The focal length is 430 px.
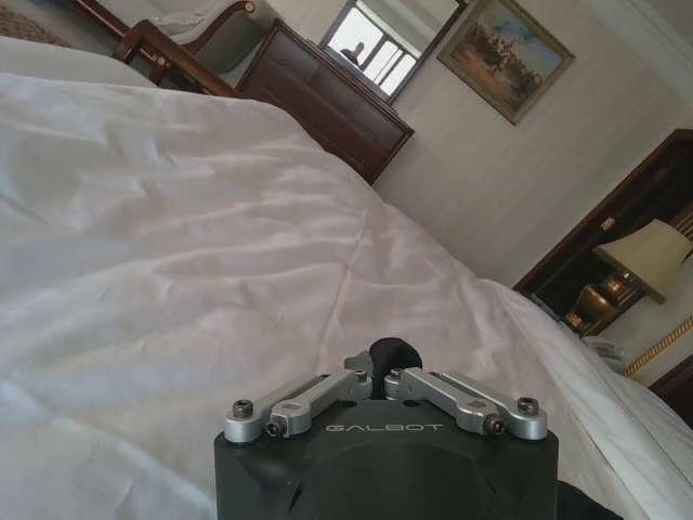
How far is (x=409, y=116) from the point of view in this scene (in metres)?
3.236

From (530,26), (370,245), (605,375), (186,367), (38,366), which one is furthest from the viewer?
(530,26)

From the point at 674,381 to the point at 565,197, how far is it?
1.852 m

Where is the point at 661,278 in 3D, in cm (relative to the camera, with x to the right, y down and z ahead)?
(157.1, 6.6, 212.9)

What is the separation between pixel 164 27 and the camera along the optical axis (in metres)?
2.558

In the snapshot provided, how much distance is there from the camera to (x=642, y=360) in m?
2.114

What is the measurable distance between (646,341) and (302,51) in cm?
259.2

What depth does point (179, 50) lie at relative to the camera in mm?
1447

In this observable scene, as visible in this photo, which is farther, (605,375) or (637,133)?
(637,133)

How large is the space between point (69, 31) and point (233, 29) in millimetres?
967

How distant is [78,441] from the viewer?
0.764 feet

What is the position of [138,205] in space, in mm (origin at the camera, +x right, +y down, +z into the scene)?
(-225, -65, 455)

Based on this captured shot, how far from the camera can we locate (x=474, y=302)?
1.166 meters

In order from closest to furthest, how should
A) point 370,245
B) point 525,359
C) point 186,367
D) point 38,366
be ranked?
point 38,366 → point 186,367 → point 370,245 → point 525,359

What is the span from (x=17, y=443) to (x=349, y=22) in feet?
10.982

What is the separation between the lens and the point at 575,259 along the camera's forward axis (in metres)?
3.288

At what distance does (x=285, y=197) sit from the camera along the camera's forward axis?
0.803 m

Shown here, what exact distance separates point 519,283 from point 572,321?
120.5 centimetres

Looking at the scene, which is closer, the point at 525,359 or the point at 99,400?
the point at 99,400

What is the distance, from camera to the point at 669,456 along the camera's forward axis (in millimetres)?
896

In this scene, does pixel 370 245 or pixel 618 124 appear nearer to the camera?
pixel 370 245

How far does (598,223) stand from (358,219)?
9.604 feet

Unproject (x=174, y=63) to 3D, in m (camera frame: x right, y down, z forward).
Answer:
(-0.586, -0.685, 1.437)
